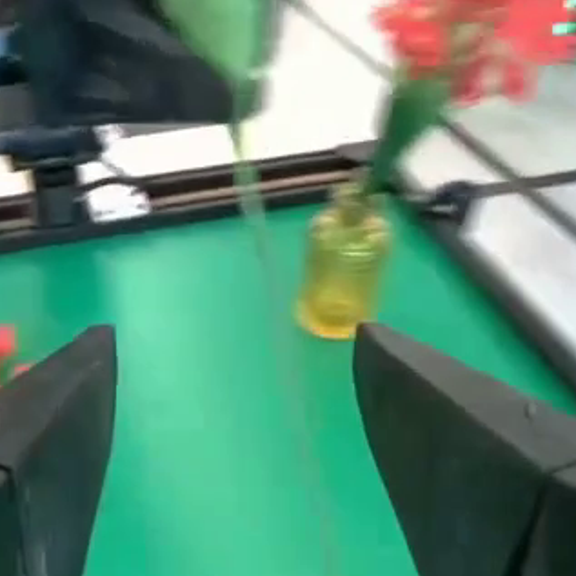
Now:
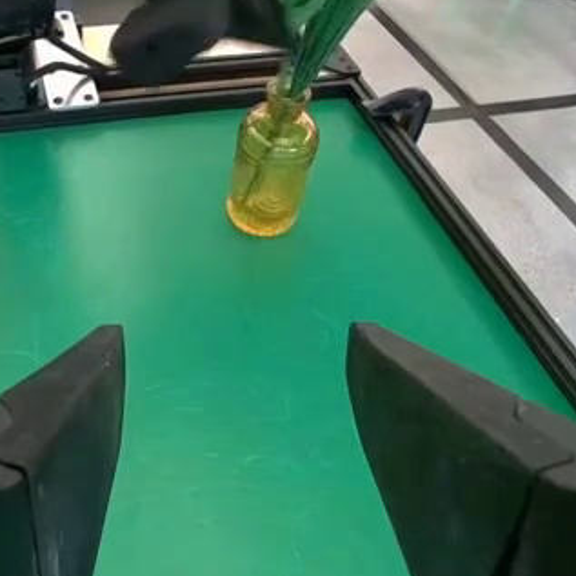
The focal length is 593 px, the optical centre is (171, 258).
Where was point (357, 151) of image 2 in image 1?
[404, 246]
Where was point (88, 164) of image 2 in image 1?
[142, 273]
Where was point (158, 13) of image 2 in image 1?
moved
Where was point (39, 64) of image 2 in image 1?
[85, 181]
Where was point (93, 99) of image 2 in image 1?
[145, 207]
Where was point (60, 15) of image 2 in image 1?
[108, 128]
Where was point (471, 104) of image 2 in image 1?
[514, 178]
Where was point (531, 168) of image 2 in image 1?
out of view
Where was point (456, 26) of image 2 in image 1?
[490, 102]
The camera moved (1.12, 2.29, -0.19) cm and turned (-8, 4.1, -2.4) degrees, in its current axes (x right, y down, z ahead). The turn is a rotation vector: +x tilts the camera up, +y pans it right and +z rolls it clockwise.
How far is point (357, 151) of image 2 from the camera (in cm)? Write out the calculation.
In image 1: (404, 246)
Lens distortion: small
Corrected for the turn = (404, 246) rotated by (8, -4.1, 2.4) degrees = (361, 173)
Parallax in y = 173 - 151 = 22 px
Pixels from centre = 173 - 258 = -85 px
Depth = (focal length × move down - pixels from centre × move ahead) / parallax = (593 × 2.29 - (-85) × (-0.19)) / 22 = (1357.97 - 16.15) / 22 = 1341.82 / 22 = 61.0 cm
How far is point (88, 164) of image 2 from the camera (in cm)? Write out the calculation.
In image 1: (142, 273)
Lens distortion: small
Corrected for the turn = (142, 273) rotated by (8, -4.1, 2.4) degrees = (100, 188)
Parallax in y = 188 - 164 = 24 px
Pixels from centre = 188 - 258 = -70 px
Depth = (focal length × move down - pixels from centre × move ahead) / parallax = (593 × 2.29 - (-70) × (-0.19)) / 24 = (1357.97 - 13.3) / 24 = 1344.67 / 24 = 56.0 cm
